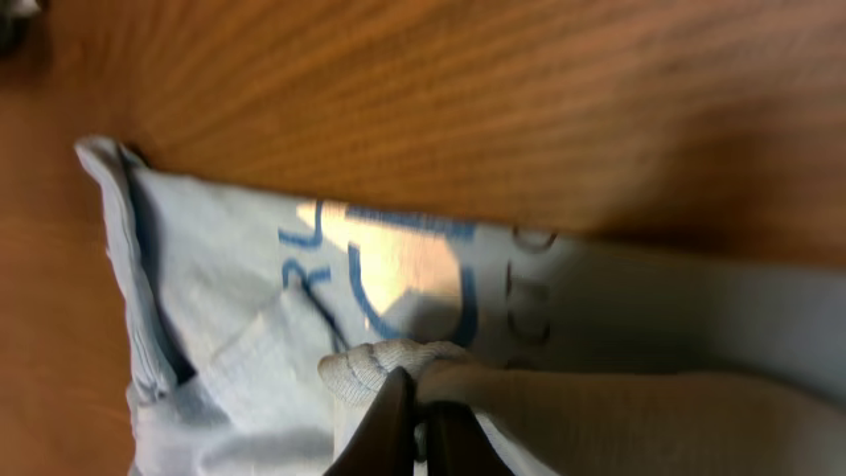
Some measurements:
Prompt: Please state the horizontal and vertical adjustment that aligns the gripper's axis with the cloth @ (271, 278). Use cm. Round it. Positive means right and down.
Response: [-7, 3]

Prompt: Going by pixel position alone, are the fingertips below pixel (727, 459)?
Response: no

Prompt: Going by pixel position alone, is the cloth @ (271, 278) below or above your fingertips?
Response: above

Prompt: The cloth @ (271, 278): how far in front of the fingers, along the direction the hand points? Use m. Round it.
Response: 0.10

